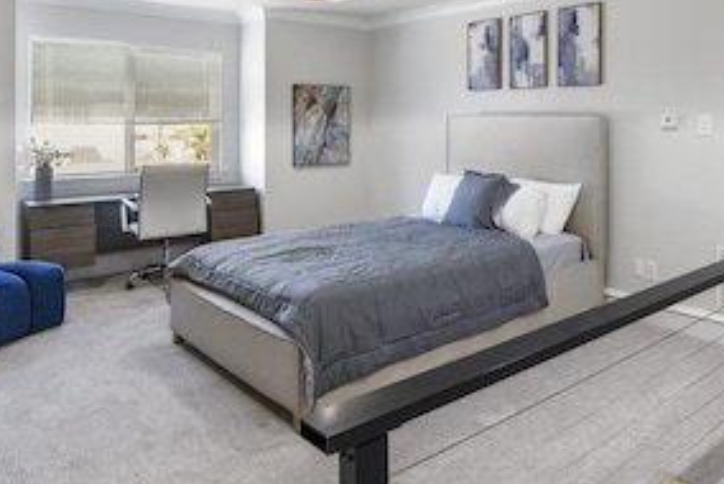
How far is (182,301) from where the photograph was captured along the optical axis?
4.32 m

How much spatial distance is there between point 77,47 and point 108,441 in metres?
4.22

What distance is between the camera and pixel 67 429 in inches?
136

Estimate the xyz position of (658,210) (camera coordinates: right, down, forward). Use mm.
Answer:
(1975, -196, 3902)

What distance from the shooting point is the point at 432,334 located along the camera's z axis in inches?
134

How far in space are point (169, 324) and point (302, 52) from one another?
9.48 ft

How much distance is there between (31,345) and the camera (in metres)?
4.72

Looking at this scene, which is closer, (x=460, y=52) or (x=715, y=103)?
(x=715, y=103)

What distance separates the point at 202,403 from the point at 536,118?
9.40 ft

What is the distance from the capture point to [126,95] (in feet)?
21.6

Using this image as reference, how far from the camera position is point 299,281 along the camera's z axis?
3.34 metres

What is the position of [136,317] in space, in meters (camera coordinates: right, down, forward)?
(-1.47, 0.48, 5.20)

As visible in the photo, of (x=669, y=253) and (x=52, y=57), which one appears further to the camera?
(x=52, y=57)

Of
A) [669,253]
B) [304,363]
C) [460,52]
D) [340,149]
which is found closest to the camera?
[304,363]

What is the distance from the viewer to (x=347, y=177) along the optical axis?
6826 millimetres

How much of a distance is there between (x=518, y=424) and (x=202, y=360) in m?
2.02

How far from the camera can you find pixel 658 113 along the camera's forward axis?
12.5 ft

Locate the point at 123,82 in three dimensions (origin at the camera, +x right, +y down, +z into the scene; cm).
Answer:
(-208, -153, 654)

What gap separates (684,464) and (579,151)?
2508 mm

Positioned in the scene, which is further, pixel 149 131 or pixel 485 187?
pixel 149 131

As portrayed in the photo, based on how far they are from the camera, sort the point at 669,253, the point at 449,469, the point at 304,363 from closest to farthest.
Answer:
the point at 449,469 → the point at 304,363 → the point at 669,253

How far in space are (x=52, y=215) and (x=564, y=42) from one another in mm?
4295

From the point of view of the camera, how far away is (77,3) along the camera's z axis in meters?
6.17
